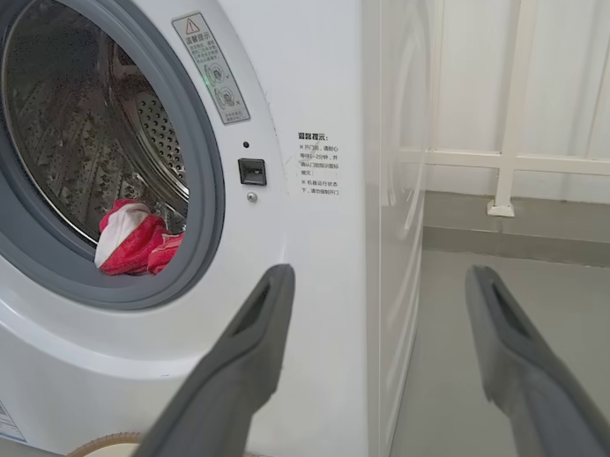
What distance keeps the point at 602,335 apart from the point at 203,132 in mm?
865

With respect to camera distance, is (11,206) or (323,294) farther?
(11,206)

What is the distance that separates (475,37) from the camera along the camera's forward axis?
1.15m

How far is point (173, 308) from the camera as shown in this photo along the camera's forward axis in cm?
46.9

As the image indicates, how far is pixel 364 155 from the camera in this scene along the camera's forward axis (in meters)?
0.31

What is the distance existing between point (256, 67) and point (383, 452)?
17.90 inches

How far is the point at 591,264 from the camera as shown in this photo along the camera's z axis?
3.406ft

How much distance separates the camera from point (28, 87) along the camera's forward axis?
59.4 cm

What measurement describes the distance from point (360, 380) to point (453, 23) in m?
1.10

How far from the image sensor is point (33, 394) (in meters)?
0.60

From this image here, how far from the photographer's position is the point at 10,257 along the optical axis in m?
0.52

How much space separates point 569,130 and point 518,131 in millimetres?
190

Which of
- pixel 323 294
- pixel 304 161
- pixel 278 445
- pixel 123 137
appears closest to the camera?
pixel 304 161

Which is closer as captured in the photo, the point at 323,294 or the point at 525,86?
the point at 323,294

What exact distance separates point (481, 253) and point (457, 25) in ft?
2.07

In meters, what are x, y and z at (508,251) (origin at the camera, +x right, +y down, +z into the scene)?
(0.550, 0.062, 1.116)

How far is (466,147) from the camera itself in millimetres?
1267

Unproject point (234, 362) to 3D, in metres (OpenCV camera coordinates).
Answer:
(-0.013, 0.024, 0.080)

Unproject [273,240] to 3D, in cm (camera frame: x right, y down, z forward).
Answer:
(-2.7, 1.1, 38.4)

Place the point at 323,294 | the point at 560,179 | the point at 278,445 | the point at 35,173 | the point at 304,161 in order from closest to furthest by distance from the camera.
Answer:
the point at 304,161 → the point at 323,294 → the point at 278,445 → the point at 35,173 → the point at 560,179

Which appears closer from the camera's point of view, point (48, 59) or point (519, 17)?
point (48, 59)

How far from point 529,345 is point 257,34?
0.28 m

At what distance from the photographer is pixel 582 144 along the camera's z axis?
1.15 meters
